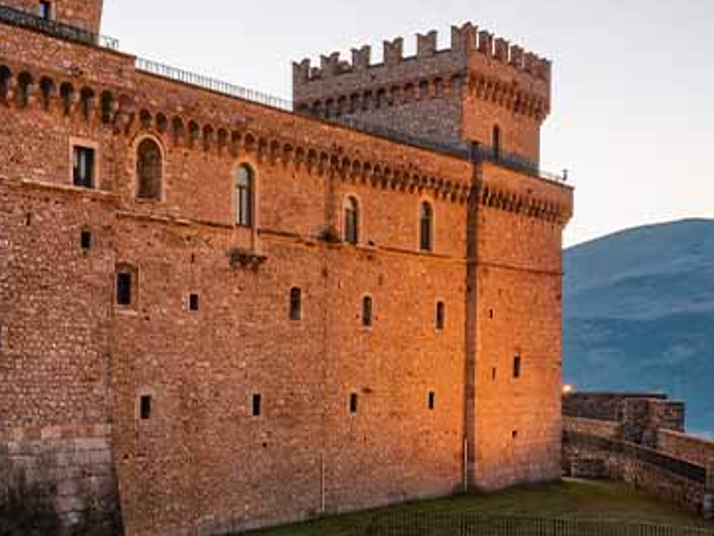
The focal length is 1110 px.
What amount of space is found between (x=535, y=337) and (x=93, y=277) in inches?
983

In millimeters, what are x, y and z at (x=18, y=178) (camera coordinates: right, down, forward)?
(-7906, -2115, 25016)

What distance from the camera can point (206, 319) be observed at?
3194 centimetres

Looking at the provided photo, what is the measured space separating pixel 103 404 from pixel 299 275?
395 inches

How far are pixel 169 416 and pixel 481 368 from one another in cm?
1671

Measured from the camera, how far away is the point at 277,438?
34.4 metres

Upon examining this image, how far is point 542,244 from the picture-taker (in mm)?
48783

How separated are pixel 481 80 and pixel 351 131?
8978 millimetres

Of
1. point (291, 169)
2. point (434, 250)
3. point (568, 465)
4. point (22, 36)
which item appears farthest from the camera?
point (568, 465)

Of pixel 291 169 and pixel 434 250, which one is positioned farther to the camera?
pixel 434 250

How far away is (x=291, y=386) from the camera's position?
35.0 meters

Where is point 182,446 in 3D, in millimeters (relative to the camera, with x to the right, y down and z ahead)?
(-4945, 5003, 30912)

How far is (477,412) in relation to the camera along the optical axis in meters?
43.6

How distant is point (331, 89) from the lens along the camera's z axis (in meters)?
47.4

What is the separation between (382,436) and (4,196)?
1836 centimetres

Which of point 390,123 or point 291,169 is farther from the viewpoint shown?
point 390,123

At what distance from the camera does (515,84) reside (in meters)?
46.4

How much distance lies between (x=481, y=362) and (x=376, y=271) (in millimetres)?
7387

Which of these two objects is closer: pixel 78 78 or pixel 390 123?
pixel 78 78

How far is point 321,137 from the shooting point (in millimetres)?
36200

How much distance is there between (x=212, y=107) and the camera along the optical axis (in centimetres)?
3197

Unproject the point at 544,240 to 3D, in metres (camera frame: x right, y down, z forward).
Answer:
(7.42, -1.17, 48.97)

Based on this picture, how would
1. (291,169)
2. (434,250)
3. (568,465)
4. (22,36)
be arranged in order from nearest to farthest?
(22,36), (291,169), (434,250), (568,465)
